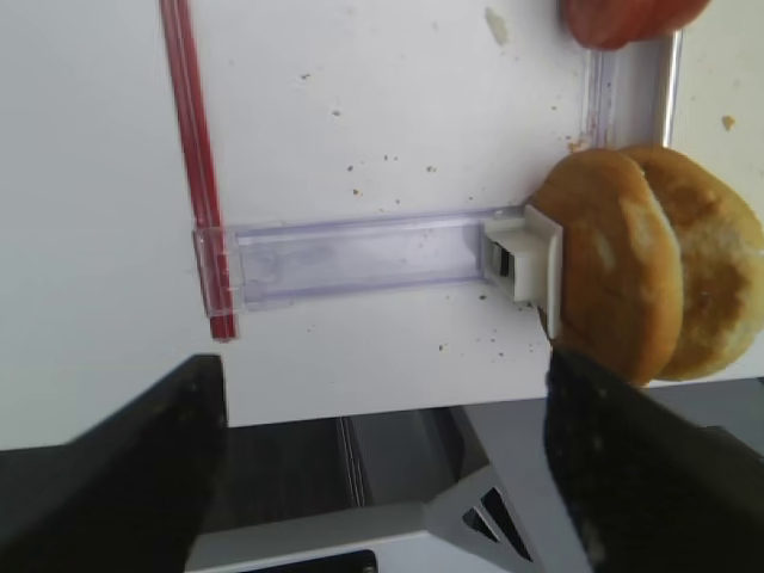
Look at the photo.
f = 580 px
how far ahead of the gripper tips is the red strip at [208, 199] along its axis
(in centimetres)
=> 13.2
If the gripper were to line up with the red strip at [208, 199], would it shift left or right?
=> left
